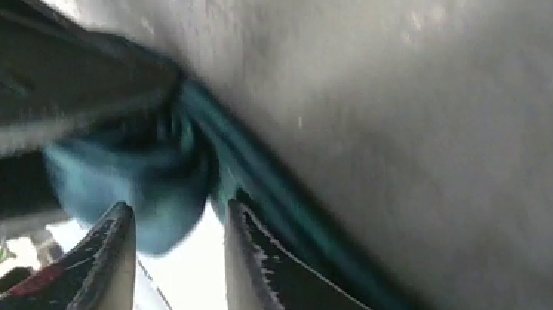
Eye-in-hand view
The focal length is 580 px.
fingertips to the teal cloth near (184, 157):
0.014 m.
